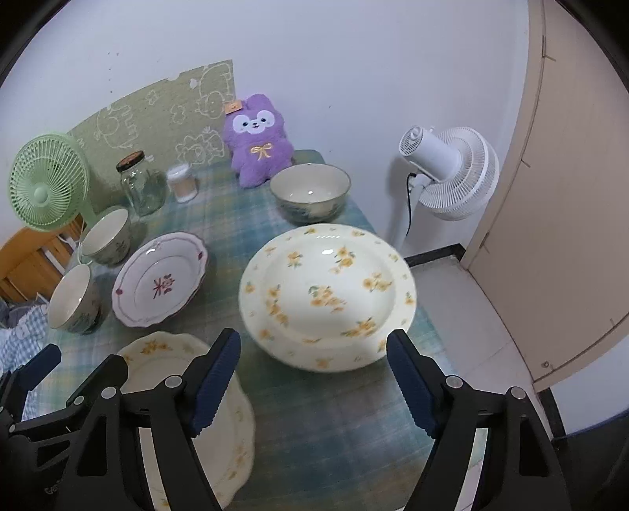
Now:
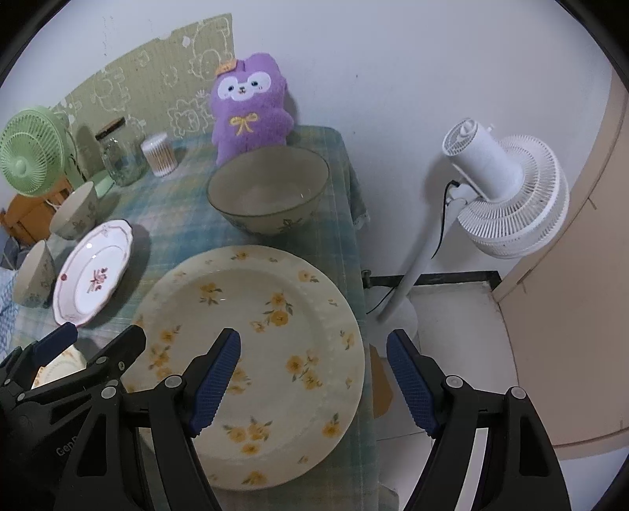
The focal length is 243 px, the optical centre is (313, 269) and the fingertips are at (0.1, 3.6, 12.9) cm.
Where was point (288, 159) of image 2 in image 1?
[320, 170]
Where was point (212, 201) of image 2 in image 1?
[282, 198]
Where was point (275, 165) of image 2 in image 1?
[313, 174]
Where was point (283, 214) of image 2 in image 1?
[333, 200]
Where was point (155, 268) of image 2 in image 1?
[227, 261]
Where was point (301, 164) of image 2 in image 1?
[329, 172]
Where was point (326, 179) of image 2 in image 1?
[348, 180]
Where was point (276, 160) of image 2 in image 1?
[312, 171]
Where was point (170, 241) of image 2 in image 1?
[230, 241]
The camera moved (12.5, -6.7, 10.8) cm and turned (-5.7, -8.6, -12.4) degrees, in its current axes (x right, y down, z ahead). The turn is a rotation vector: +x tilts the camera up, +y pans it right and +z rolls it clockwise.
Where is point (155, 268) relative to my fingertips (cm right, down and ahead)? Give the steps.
Match in image 1: (227, 261)
Lens distortion: too large to triangulate
Depth ~ 25.0 cm
Right of the camera ~ -19.2 cm
Down from the camera ~ -0.1 cm
From the fingertips = (right, down, depth) - fingertips = (-19.2, -0.1, 25.0) - (0.1, 3.6, 12.9) = (-19.3, -3.7, 12.1) cm
Between the fingers? no
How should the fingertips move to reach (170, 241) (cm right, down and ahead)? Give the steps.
Match in image 1: (230, 241)
Lens distortion: too large to triangulate
Depth ~ 27.4 cm
Right of the camera ~ -18.5 cm
Down from the camera ~ -3.6 cm
From the fingertips = (right, down, depth) - fingertips = (-18.5, -3.6, 27.4) - (0.1, 3.6, 12.9) = (-18.6, -7.2, 14.5) cm
Between the fingers? no
